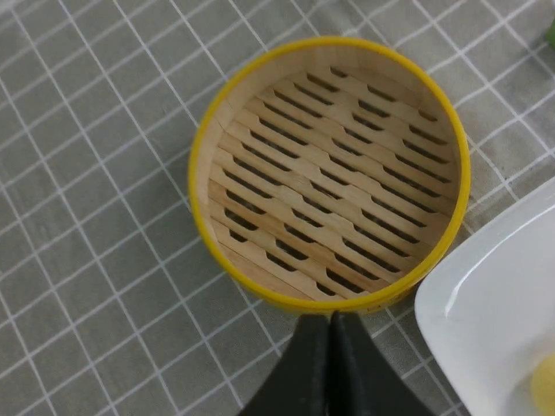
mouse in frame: No.
farther object (the spot at pixel 461,315 | the spot at pixel 78,96): The spot at pixel 78,96.
more remote of the spot at pixel 7,378 and the spot at pixel 554,194: The spot at pixel 7,378.
